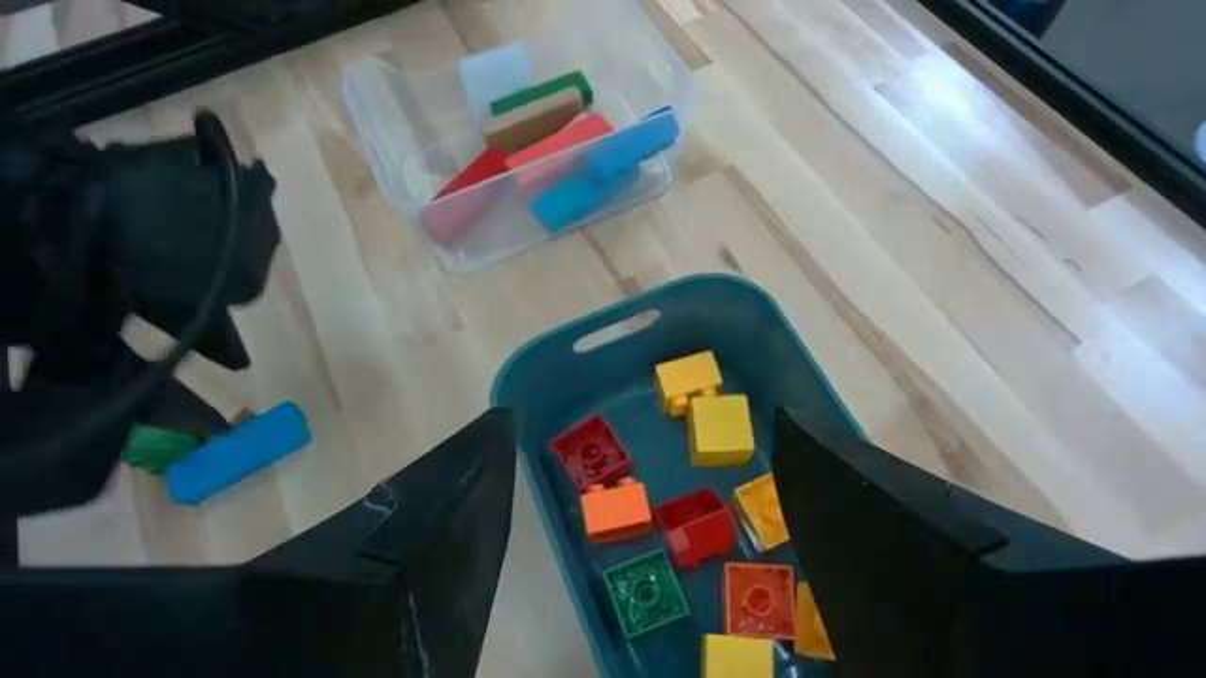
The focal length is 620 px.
Query: Before the grasp: does the green block at (643, 581) fit within a 2 cm grip aperture? Answer yes or no.
Result: No
Query: How far away does the teal rectangular plastic tray sit from the point where this was shot (cm)? Leave out the unit.
Result: 32
Query: Tell me how wide the yellow block at (718, 415) is. I need it in cm. Leave out the unit.
Result: 3
